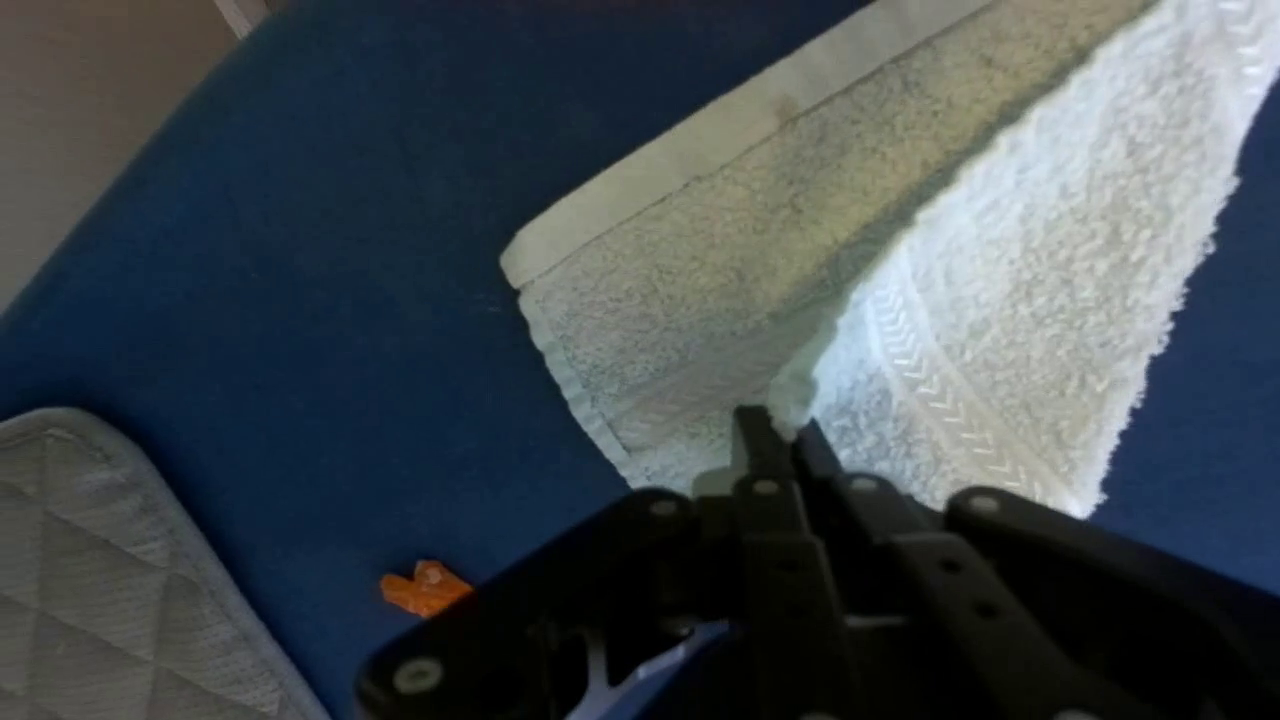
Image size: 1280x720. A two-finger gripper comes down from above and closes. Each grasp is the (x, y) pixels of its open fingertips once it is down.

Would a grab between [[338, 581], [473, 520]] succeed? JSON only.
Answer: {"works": false, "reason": "slips"}

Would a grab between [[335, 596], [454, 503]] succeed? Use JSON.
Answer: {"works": false, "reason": "slips"}

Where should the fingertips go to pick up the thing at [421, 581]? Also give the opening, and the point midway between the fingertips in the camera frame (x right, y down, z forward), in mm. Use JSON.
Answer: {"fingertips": [[362, 585], [484, 576]], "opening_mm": 50, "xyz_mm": [-81, 80, 270]}

